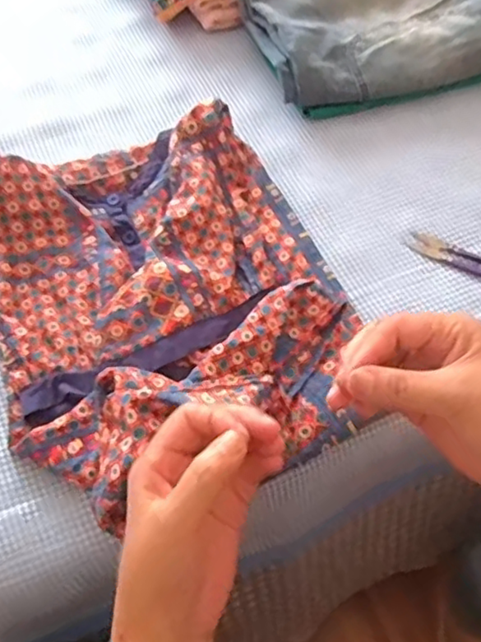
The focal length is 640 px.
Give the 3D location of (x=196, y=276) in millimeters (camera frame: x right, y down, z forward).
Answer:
(-38, -37, 534)

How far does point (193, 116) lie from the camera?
1.987 ft

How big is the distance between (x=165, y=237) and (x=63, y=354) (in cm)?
13.5

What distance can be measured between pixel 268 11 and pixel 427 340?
477 millimetres

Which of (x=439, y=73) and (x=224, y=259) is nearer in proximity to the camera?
(x=224, y=259)

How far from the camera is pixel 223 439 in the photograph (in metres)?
0.328

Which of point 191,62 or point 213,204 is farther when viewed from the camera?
point 191,62

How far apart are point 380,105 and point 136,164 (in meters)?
0.265

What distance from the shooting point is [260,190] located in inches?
23.59

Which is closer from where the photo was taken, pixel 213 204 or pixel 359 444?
pixel 359 444

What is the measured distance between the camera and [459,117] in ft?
2.193

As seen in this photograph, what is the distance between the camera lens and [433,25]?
26.81 inches

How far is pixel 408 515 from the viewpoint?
0.664 meters

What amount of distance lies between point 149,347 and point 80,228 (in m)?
0.146

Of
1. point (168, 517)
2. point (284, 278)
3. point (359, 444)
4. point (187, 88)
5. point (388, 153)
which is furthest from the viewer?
point (187, 88)

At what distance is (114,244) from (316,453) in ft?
0.832

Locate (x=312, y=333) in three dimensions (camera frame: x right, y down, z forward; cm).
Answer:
(5.9, 1.0, 52.1)

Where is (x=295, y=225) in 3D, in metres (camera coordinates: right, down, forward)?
(0.051, -0.089, 0.592)

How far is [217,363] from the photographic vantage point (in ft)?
1.610

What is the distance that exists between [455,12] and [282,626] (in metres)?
0.678

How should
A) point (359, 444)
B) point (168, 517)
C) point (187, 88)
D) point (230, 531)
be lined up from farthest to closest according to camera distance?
1. point (187, 88)
2. point (359, 444)
3. point (230, 531)
4. point (168, 517)

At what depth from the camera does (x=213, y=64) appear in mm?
720

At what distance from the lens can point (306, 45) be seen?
0.652 metres
